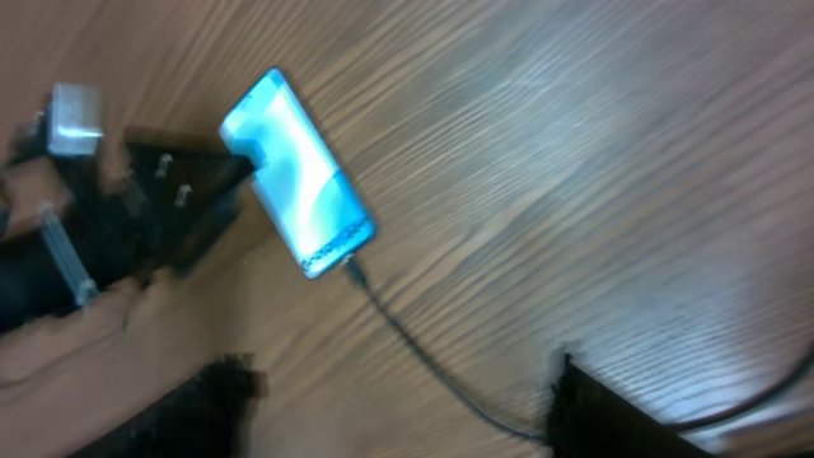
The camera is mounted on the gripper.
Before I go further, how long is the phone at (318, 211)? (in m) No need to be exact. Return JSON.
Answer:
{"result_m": 0.16}
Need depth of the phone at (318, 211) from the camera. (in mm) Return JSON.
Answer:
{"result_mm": 327}
